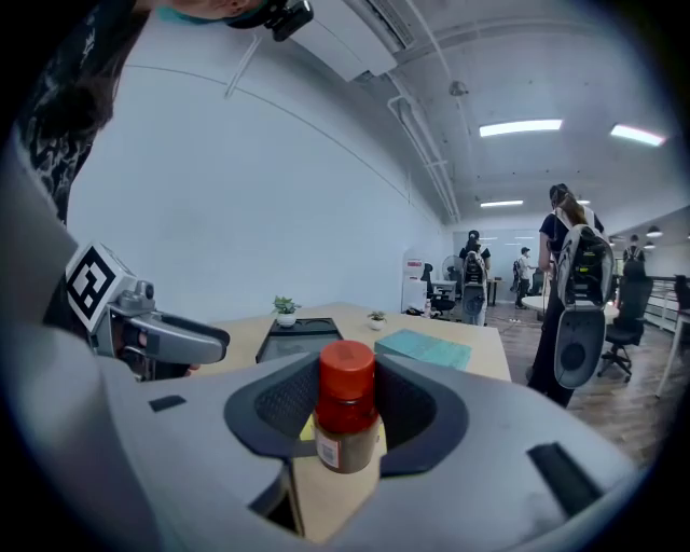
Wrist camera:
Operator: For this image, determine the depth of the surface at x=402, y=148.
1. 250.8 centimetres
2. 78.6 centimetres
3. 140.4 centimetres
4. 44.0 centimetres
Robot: 1. 250.8 centimetres
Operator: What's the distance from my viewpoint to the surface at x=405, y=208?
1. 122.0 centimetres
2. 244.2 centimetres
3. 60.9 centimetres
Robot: 2. 244.2 centimetres
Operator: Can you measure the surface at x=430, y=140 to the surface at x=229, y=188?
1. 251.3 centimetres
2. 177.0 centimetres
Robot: 1. 251.3 centimetres
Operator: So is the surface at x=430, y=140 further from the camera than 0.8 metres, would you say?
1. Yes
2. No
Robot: 1. Yes
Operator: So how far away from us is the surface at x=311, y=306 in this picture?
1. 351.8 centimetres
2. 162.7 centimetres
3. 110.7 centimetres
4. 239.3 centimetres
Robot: 3. 110.7 centimetres
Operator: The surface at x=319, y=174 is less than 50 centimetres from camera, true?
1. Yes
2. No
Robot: 2. No
